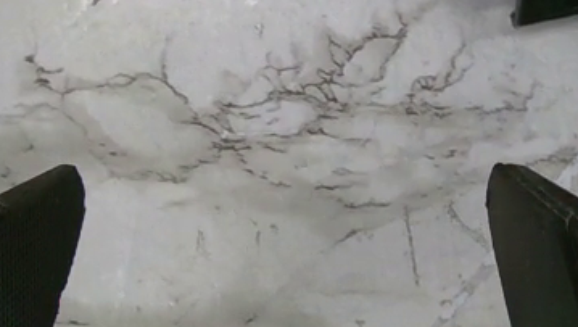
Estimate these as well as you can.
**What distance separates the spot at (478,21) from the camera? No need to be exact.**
Measured from the camera, the spot at (478,21) is 0.26 metres away.

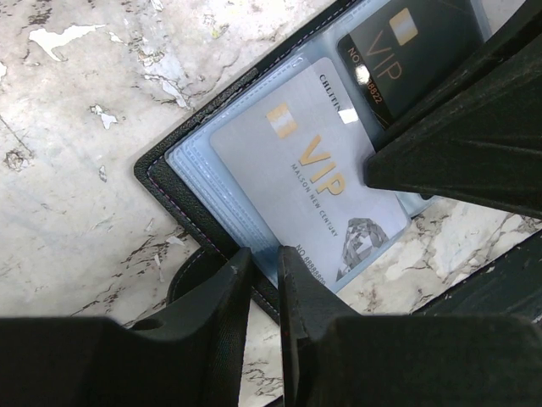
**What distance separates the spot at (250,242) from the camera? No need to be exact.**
Measured from the camera, the spot at (250,242) is 0.15 metres away.

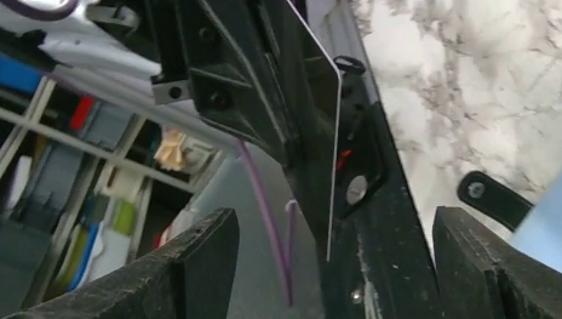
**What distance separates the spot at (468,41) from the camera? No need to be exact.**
Measured from the camera, the spot at (468,41) is 0.42 metres away.

